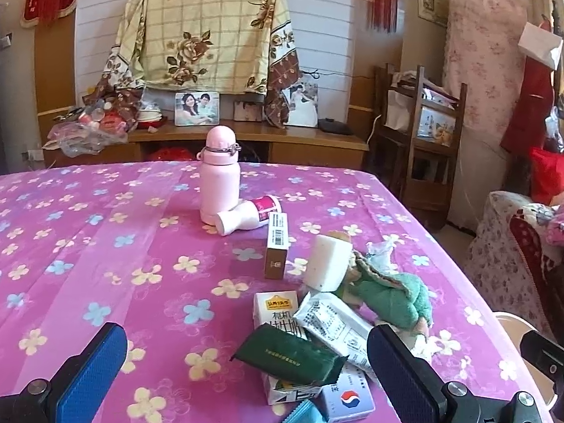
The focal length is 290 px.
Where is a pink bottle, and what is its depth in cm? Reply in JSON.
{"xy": [221, 170], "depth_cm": 44.2}
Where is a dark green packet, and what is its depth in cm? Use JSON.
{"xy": [288, 357], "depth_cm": 21.2}
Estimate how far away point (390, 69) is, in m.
1.332
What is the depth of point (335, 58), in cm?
141.9
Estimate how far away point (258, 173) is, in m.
0.741
